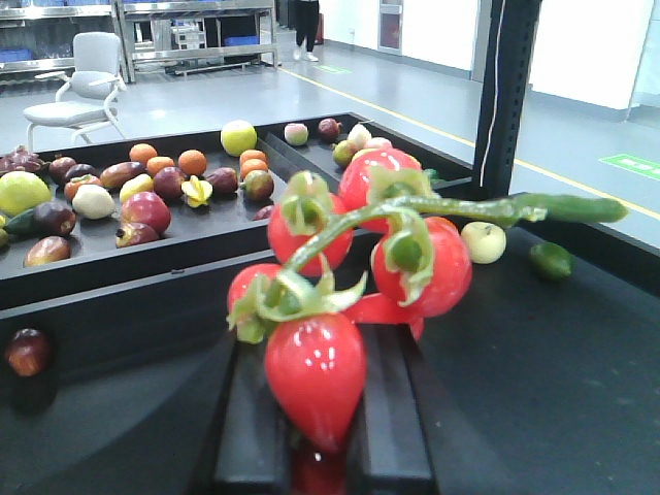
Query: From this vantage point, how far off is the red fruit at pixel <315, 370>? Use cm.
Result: The red fruit at pixel <315, 370> sits about 8.8 centimetres away.
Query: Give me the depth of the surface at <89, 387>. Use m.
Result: It's about 0.716 metres away.
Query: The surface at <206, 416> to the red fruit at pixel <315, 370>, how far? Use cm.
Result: Roughly 1.9 centimetres in a straight line.
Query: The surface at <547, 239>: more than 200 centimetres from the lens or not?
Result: No
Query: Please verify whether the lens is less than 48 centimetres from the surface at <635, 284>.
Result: No
